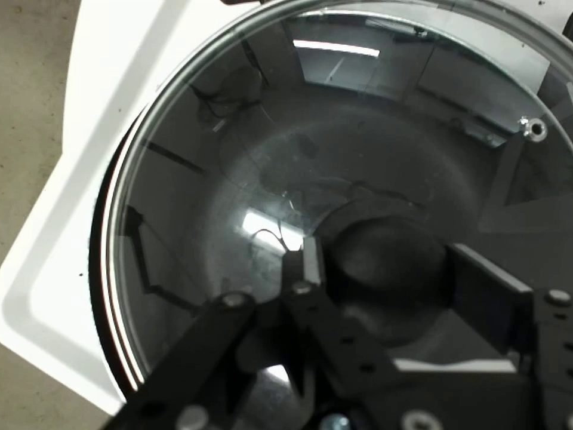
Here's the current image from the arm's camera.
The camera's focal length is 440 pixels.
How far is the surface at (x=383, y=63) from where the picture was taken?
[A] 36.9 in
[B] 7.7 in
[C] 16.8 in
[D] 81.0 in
B
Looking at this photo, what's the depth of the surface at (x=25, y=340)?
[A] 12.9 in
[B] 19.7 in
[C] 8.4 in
A
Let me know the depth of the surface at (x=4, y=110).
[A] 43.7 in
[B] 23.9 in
A
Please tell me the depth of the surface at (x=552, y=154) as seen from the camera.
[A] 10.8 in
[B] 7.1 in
B
